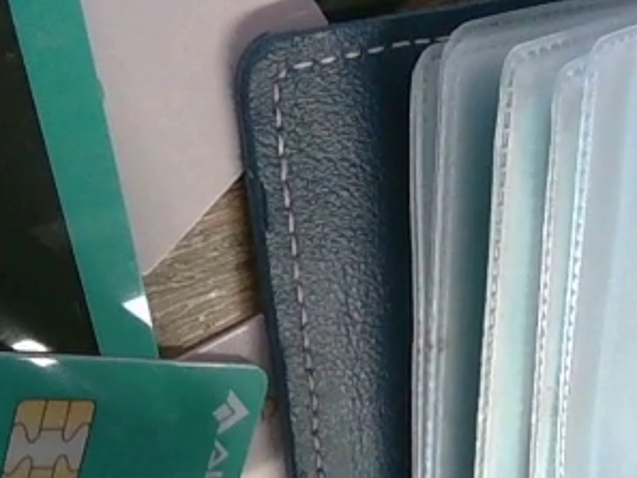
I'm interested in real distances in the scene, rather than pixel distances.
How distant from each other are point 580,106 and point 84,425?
62mm

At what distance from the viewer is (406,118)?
99 millimetres

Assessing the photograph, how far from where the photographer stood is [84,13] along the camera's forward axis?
3.06 inches

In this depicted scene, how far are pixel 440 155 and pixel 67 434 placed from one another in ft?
0.160

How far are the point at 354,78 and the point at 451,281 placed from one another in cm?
2.5

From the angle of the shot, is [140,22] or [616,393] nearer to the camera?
[140,22]

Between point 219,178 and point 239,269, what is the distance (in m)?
0.011

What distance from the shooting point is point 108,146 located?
0.269 ft

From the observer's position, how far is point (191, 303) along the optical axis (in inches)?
3.68

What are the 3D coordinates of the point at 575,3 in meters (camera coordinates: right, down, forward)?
(0.029, -0.027, 0.097)

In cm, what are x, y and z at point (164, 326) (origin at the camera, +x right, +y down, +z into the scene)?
(-1.7, 1.0, 9.2)

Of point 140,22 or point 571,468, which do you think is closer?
point 140,22

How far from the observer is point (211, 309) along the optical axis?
95 mm

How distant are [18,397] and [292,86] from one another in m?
0.043

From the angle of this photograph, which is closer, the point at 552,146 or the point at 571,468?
the point at 552,146

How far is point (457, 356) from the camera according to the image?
0.098 m

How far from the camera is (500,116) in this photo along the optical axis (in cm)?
8.6

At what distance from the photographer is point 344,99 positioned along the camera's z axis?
0.306 ft

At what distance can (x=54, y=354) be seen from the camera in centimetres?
8.4

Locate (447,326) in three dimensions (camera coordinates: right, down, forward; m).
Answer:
(0.015, 0.010, 0.097)

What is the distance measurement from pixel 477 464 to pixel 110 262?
51mm
